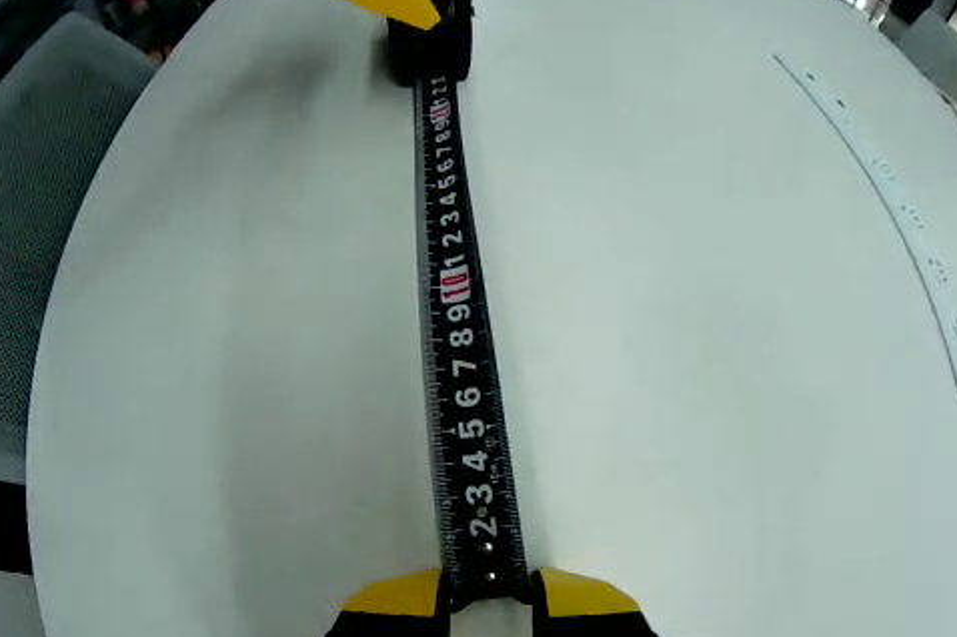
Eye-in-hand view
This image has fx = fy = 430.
Question: Determine whether the tape measure near <481, 543> is wider than 0.4 inches.
Answer: Yep

Question: I want to know how far the tape measure near <481, 543> is from the camera.
Answer: 4.5 inches

